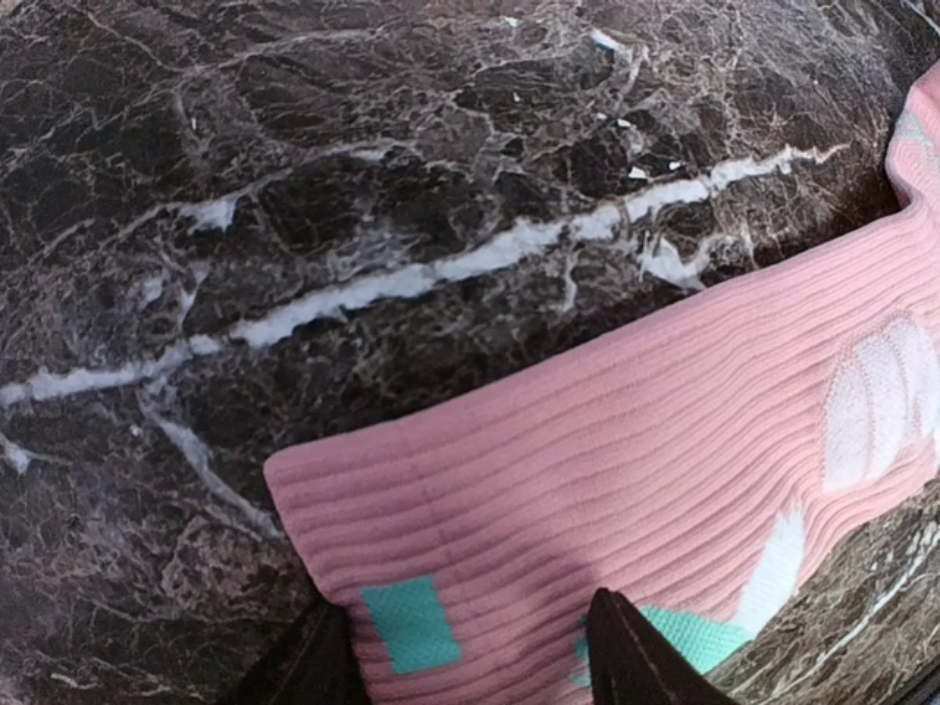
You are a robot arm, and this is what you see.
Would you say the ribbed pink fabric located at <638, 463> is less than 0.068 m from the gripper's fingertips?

Yes.

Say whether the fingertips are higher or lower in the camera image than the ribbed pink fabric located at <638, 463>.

Lower.

